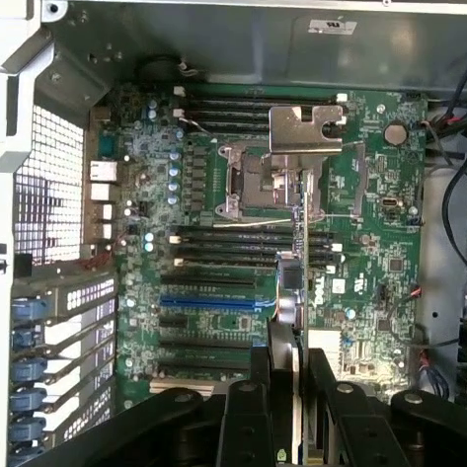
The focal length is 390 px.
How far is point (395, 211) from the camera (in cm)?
36.1
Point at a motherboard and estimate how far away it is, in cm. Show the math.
Location: (202, 223)
Opposite edges: (115, 246), (419, 241)
Apparent span = √((419 − 115)² + (246 − 241)²) = 304 px
Actual span ≈ 28.8 cm
Depth = focal length × actual span ÷ apparent span = 390 × 28.8 ÷ 304 = 36.9 cm
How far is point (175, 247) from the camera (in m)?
0.367
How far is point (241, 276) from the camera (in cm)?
36.9
